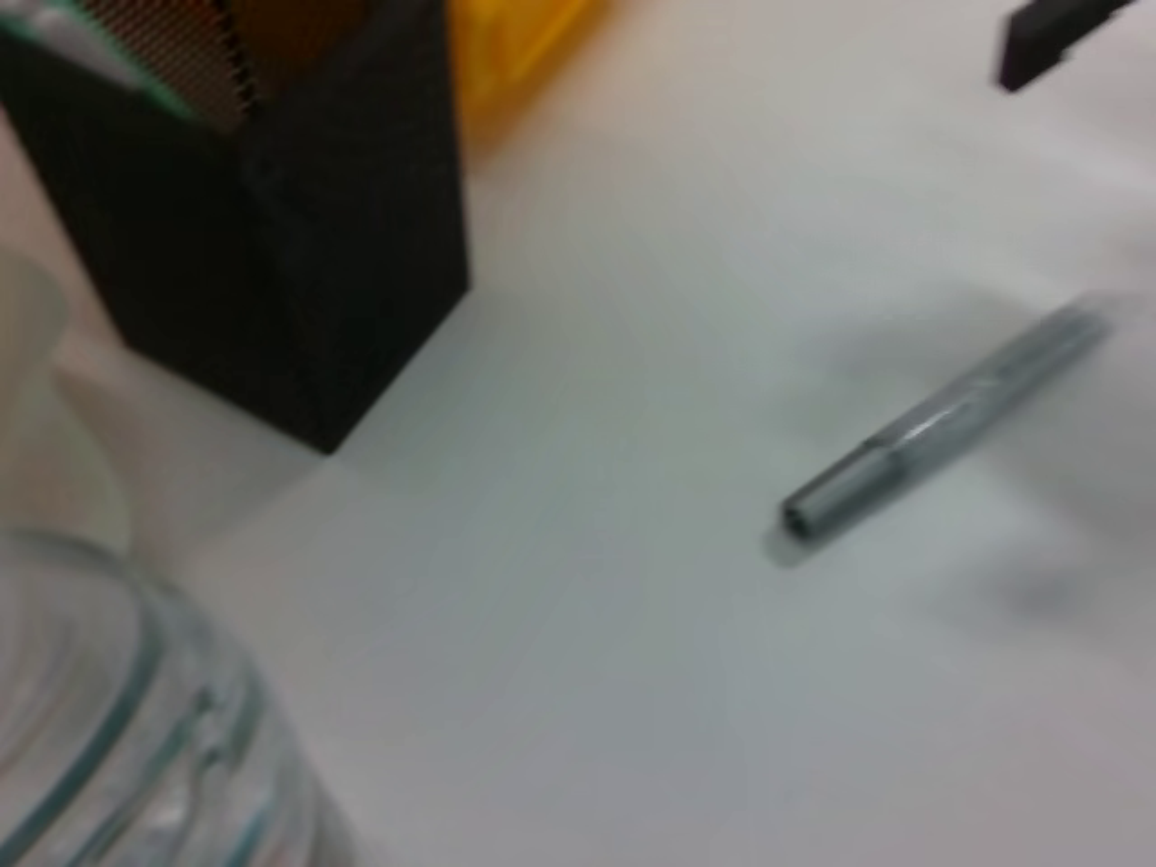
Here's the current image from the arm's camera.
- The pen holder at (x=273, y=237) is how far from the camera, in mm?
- Roughly 221 mm from the viewpoint.
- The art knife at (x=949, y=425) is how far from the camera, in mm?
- Roughly 285 mm from the viewpoint.
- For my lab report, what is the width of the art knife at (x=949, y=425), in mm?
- 17 mm
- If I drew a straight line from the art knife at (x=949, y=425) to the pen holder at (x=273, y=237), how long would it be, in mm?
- Roughly 174 mm.
